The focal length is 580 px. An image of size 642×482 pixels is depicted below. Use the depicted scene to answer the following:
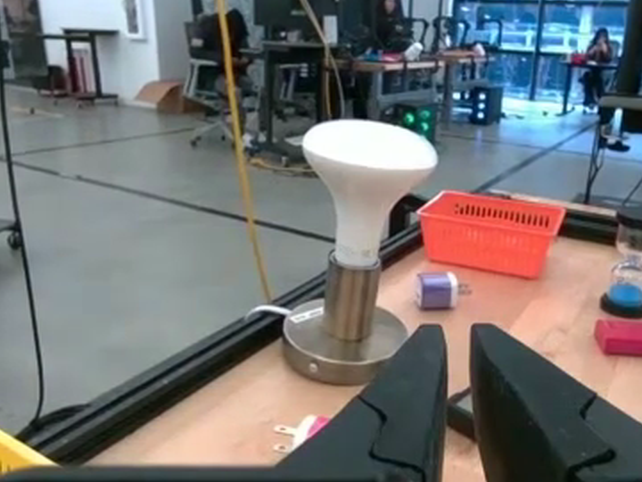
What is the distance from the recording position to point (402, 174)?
14.78 inches

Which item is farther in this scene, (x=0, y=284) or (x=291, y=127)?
(x=291, y=127)

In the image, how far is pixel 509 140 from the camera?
4.38m

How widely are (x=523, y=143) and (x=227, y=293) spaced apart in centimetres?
283.8

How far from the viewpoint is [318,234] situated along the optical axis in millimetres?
3018

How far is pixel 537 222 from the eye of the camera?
67.0 centimetres

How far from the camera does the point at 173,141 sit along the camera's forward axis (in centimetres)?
504.6

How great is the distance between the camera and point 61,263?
2689 mm

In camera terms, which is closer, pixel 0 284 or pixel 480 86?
pixel 0 284

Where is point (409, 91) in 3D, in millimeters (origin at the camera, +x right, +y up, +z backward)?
(706, 1179, -4529)

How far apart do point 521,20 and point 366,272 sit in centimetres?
499.6

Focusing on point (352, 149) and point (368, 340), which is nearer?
point (352, 149)

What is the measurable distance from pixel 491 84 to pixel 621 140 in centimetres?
406.3

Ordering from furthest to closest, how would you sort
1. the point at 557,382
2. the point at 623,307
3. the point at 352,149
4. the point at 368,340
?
the point at 623,307 > the point at 368,340 > the point at 352,149 > the point at 557,382

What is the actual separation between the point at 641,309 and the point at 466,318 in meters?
0.17

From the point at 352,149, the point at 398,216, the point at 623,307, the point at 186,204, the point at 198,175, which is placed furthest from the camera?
the point at 198,175

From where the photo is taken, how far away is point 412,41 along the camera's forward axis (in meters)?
4.44

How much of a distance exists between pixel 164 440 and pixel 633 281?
0.42 m

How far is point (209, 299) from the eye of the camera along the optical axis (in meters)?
2.32

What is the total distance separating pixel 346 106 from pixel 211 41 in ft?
4.13

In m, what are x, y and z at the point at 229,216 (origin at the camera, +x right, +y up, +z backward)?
(-0.491, 0.132, -3.279)

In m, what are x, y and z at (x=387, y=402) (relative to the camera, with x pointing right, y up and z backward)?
(0.009, -0.020, -0.073)

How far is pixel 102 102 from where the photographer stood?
636.7 centimetres
